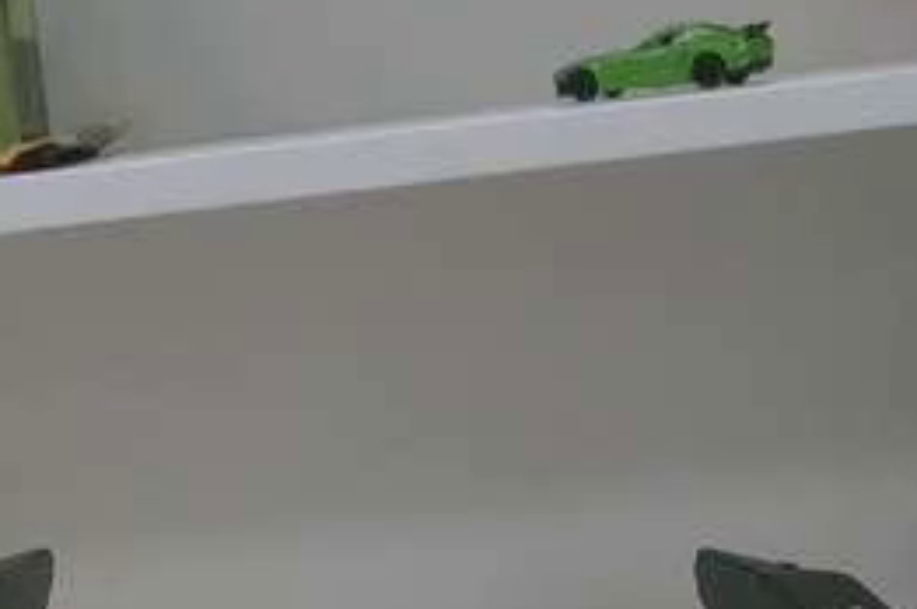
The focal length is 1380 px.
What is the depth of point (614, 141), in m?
0.450
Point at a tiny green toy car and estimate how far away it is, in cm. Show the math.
Pixel: (694, 50)
Edge pixels: (563, 67), (773, 48)
Size in the image = sqrt((773 - 563)^2 + (67 - 48)^2) = 211 px
Actual size: about 7.7 cm
Depth = focal length * actual size / size in the image = 1380 * 7.7 / 211 = 50.4 cm
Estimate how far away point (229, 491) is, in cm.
70.6
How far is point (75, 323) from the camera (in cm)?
69.4
